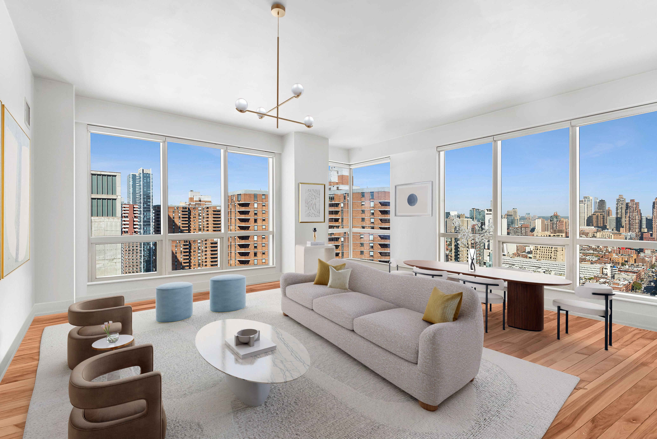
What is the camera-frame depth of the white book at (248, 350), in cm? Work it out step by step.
Edges: (229, 348), (276, 345)
Real size across the line of sight ≈ 33.5 cm
Size in pixels = √((276 - 229)² + (348 - 345)²) = 47 px
Focal length ≈ 310 px
Depth = focal length × real size / size in pixels = 310 × 33.5 / 47 = 221.0 cm
